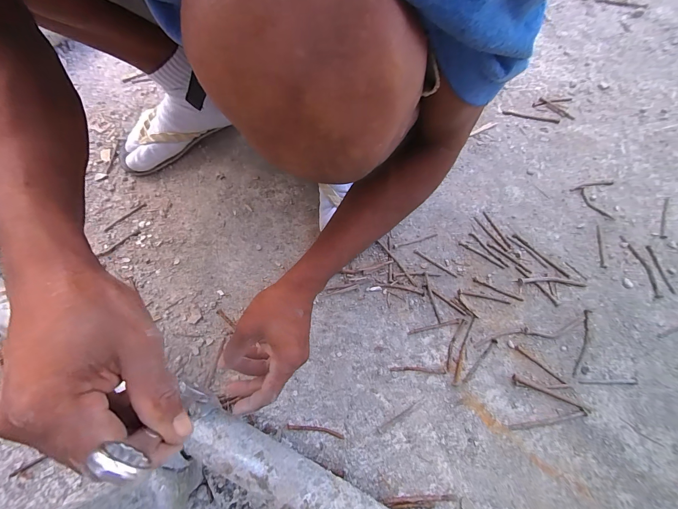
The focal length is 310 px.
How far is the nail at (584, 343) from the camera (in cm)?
42.2
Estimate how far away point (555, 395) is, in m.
0.396
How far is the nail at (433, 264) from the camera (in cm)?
46.8
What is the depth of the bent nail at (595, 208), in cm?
50.1
